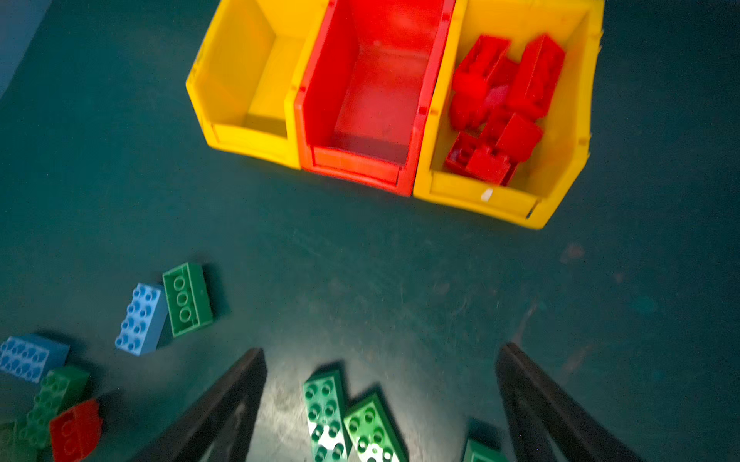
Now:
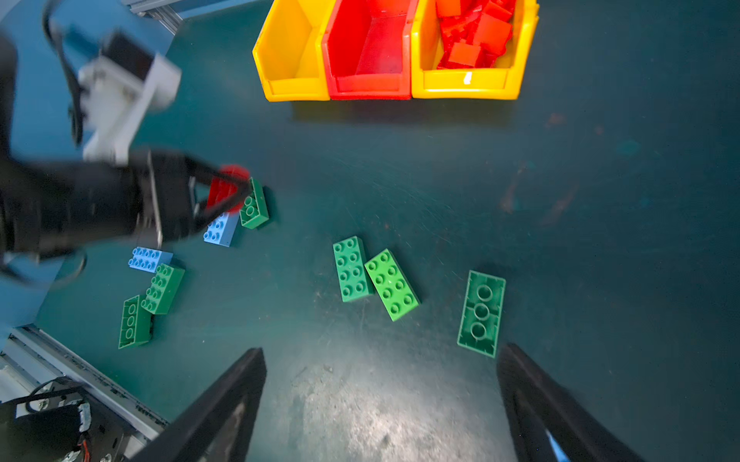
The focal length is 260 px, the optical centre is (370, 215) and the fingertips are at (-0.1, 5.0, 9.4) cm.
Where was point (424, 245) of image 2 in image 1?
[416, 391]
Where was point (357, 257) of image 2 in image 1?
[334, 408]
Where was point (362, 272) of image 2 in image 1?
[340, 431]
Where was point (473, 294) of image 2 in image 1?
out of view
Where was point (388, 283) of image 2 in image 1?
[373, 451]
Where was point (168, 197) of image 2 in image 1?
out of view
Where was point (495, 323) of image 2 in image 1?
out of view
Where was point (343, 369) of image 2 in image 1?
out of view
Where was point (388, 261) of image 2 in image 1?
[374, 421]
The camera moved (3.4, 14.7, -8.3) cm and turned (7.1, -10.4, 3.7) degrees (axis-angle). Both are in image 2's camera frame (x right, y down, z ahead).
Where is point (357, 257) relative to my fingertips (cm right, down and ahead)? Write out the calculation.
Same point in image 1: (334, 408)
Lens distortion: small
Corrected for the turn = (334, 408) rotated by (-7.1, 10.4, -3.7) degrees = (395, 463)
Disparity in y = 463 - 257 = 206 px
Pixels from centre = 463 - 215 = 248 px
Depth = (focal length · move down - pixels from centre · move ahead) / disparity = (260 · 14.7 - 248 · (-8.3)) / 206 = (3822 - (-2058.4)) / 206 = 5880.4 / 206 = 28.5 cm
Right of the camera ≈ -1.5 cm
Down from the camera ≈ 4.3 cm
Offset = (right, down, depth) - fingertips = (-1.5, 4.3, 28.5) - (-0.1, 5.0, 9.4) = (-1.4, -0.7, 19.1) cm
Between the fingers? no
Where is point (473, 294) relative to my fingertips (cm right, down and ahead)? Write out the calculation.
Same point in image 1: out of view, so can't triangulate
Depth ≈ 25.2 cm
Right of the camera ≈ 10.0 cm
Down from the camera ≈ 7.2 cm
Offset = (right, down, depth) - fingertips = (10.0, 7.2, 25.2) - (-0.1, 5.0, 9.4) = (10.1, 2.2, 15.8) cm
Between the fingers? no
